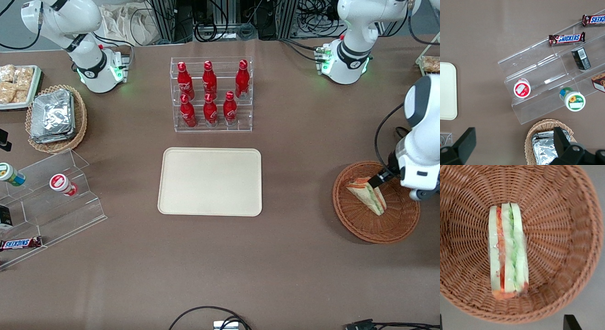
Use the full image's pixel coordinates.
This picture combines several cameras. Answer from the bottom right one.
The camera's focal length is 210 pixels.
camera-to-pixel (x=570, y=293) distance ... 12.5 in
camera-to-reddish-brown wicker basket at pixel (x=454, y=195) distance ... 14.0 in
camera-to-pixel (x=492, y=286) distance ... 10.6 in
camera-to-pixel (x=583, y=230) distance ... 12.8 in
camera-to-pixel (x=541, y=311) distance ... 12.8 in
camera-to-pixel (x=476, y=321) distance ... 15.8 in
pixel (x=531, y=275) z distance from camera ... 14.2 in
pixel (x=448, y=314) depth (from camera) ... 16.0 in
